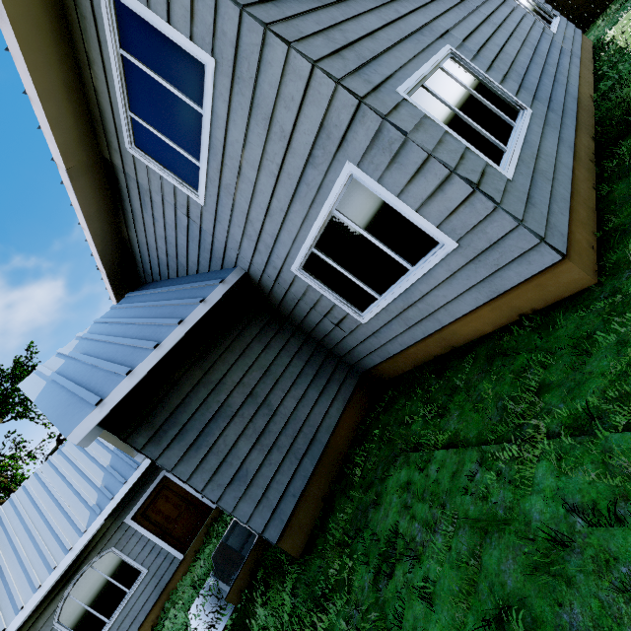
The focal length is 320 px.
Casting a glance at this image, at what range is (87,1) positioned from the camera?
3293mm

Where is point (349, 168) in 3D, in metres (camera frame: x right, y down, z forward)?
(0.34, -1.48, 3.18)

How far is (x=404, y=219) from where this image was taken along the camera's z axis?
335 centimetres

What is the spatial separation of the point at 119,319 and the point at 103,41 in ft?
14.7

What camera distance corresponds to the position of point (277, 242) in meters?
4.52

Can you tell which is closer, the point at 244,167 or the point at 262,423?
the point at 244,167

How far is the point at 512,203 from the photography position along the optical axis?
286 cm

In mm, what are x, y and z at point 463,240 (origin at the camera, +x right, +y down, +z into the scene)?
(1476, -750, 3139)

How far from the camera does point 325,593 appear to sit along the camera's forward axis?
3.60 meters

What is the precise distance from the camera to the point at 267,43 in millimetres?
2750

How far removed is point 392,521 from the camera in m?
3.28

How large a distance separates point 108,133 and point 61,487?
40.0 ft

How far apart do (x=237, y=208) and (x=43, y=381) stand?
4921 millimetres

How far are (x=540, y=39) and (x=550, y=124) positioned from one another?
3691mm

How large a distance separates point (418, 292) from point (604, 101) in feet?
16.2

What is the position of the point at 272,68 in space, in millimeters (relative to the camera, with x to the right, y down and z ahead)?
(-390, -2244, 2867)

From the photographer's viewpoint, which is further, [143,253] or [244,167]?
[143,253]

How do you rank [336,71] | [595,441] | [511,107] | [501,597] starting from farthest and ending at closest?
[511,107] → [336,71] → [595,441] → [501,597]

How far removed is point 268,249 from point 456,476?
3657mm

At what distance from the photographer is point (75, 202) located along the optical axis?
17.7 feet

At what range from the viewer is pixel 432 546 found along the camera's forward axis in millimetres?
2652

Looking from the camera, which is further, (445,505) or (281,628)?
(281,628)

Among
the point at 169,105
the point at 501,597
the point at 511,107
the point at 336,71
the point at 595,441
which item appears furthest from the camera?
the point at 511,107
